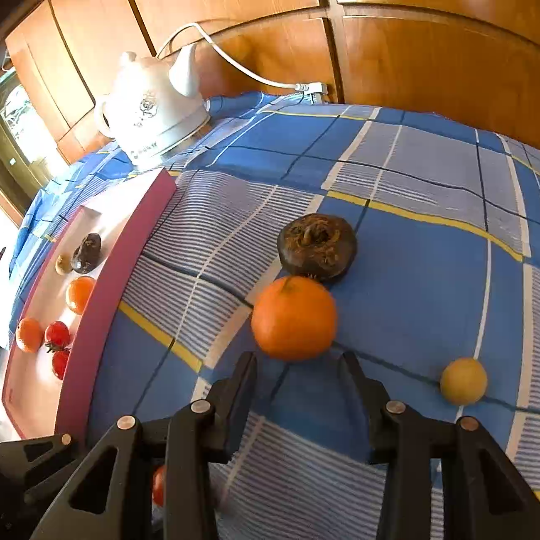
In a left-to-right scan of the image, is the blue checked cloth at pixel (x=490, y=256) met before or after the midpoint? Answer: after
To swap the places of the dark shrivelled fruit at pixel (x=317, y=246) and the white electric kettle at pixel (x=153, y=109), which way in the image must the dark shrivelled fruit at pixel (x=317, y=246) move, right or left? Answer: left
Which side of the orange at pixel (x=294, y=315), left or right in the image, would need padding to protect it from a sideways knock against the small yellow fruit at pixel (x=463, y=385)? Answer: right
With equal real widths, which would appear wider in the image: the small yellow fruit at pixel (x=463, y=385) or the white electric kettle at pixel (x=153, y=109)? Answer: the small yellow fruit
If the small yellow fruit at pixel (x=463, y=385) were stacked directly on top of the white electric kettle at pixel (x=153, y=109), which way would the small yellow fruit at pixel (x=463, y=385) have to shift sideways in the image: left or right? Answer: left
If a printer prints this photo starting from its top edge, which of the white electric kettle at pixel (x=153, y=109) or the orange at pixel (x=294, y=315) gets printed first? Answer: the white electric kettle
